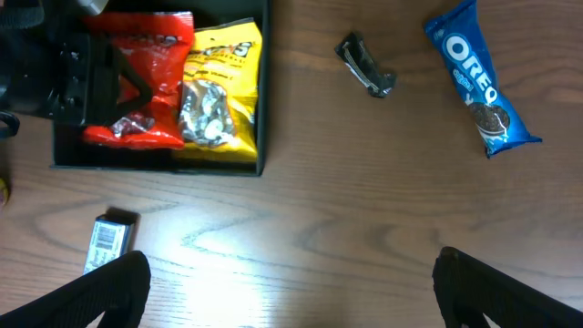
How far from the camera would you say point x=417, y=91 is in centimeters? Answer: 36.9 cm
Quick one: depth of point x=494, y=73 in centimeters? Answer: 33.6 cm
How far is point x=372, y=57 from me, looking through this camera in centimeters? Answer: 35.8 cm
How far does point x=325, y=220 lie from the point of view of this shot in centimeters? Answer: 37.3 cm
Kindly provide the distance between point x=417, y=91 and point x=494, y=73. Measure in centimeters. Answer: 8.2 cm
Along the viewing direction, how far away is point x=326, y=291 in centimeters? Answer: 37.8 cm
